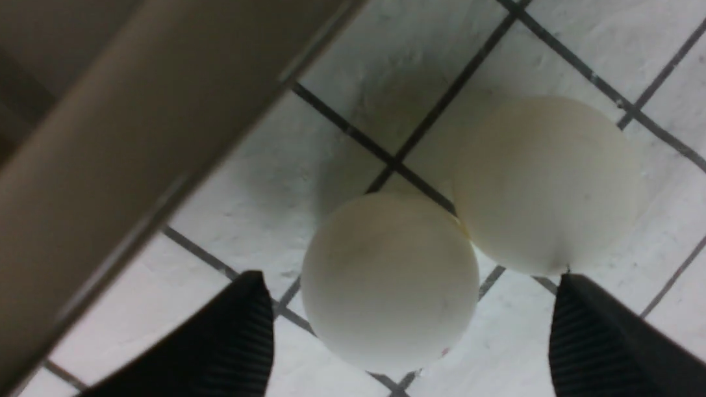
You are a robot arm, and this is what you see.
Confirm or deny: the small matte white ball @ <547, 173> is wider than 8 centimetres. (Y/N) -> N.
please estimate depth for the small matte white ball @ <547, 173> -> 123 millimetres.
